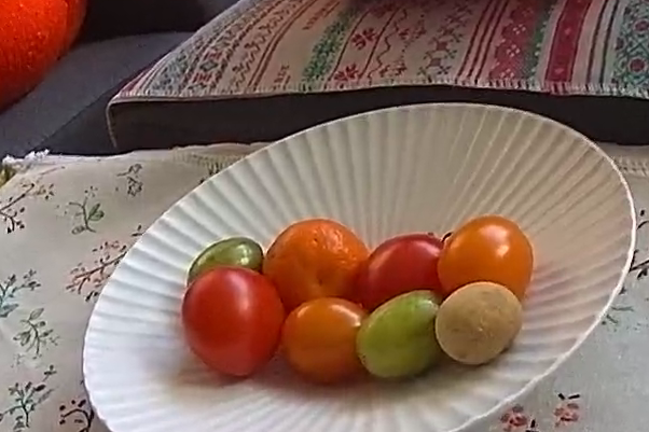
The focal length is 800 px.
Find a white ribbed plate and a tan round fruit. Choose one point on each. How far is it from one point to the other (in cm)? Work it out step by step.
White ribbed plate: pixel (395, 170), depth ≈ 35.9 cm
Tan round fruit: pixel (478, 321), depth ≈ 24.8 cm
Offset in the image plane ≈ 7.5 cm
Depth offset = 35.9 − 24.8 = 11.1 cm
Straight-line distance = √(offset in the image plane² + depth offset²) = √(7.5² + 11.1²) = 13.4 cm
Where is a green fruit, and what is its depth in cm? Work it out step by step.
Pixel: (395, 340)
Opposite edges: (397, 297), (398, 379)
Size in the image = √((398 − 397)² + (379 − 297)²) = 82 px
Physical size ≈ 2.7 cm
Depth = focal length × physical size / size in the image = 800 × 2.7 / 82 = 26.3 cm
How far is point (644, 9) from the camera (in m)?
0.358
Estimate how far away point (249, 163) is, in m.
0.373
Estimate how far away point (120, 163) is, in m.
0.477
